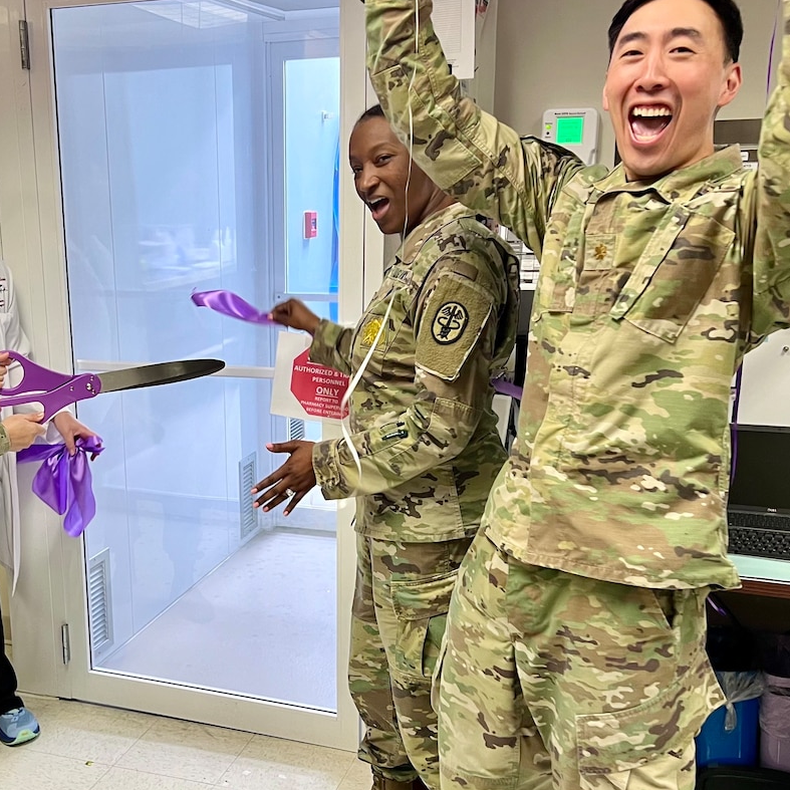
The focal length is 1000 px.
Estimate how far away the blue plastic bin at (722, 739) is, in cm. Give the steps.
Endpoints: (735, 701), (735, 766)
Real size ≈ 16.1 cm
Size in pixels = 766 − 701 = 65 px
Depth = focal length × real size / size in pixels = 1000 × 16.1 / 65 = 247.7 cm
